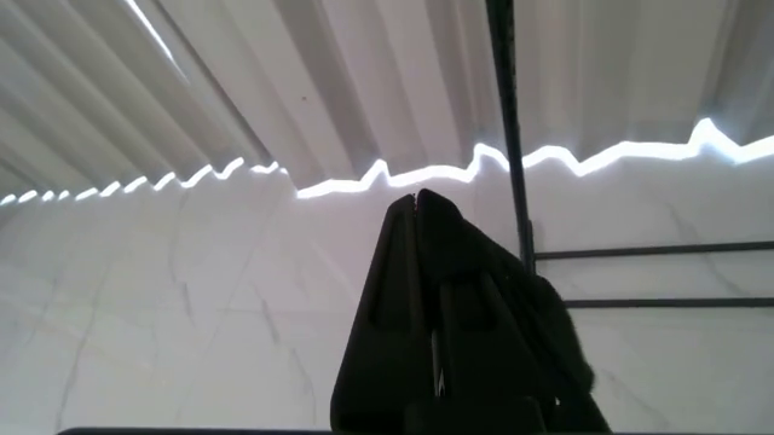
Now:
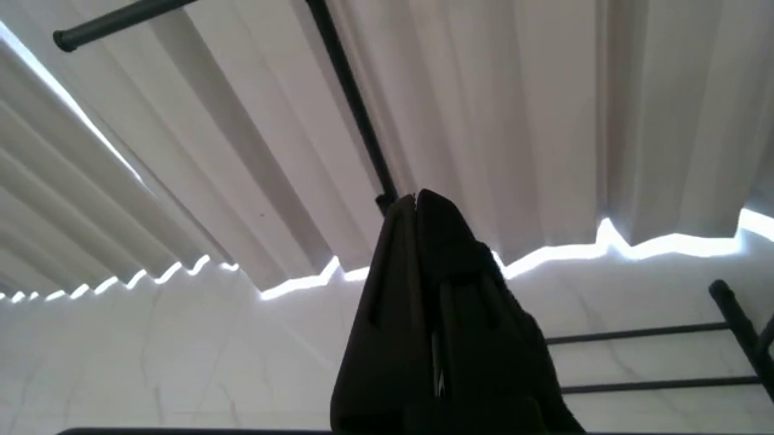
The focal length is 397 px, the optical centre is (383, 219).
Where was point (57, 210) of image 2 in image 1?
[81, 92]
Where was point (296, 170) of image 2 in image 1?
[348, 43]
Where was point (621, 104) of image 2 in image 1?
out of view
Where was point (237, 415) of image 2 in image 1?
[270, 313]
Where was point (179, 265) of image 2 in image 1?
[209, 168]
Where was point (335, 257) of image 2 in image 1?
[380, 161]
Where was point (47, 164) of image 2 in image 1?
[69, 31]
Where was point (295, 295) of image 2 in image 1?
[333, 198]
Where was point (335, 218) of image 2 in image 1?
[385, 109]
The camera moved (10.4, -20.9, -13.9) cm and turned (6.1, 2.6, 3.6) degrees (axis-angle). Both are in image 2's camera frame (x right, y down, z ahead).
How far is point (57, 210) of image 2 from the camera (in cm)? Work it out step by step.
Same point in image 1: (81, 92)
Lens distortion: small
Corrected for the turn = (81, 92) rotated by (-6.1, -2.6, -3.6) degrees = (54, 153)
Parallax in y = 153 - 210 = -57 px
Pixels from centre = 153 - 219 = -66 px
Depth = (focal length * move down - pixels from centre * move ahead) / parallax = (397 * (-20.9) - (-66) * (-13.9)) / (-57) = (-8297.3 - 917.4) / (-57) = -9214.7 / (-57) = 161.7 cm
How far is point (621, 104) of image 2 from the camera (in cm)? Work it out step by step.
Same point in image 1: out of view, so can't triangulate
Depth by eye ~ 99.8 cm
